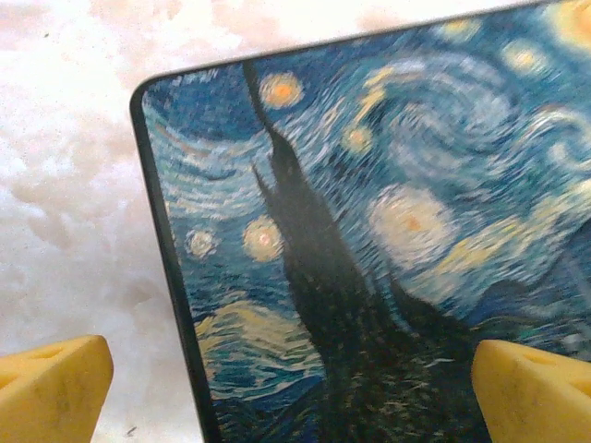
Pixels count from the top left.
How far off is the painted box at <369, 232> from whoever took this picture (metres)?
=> 0.129 meters
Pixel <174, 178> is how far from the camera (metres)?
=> 0.130 meters
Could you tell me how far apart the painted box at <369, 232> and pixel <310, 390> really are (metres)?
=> 0.056 meters
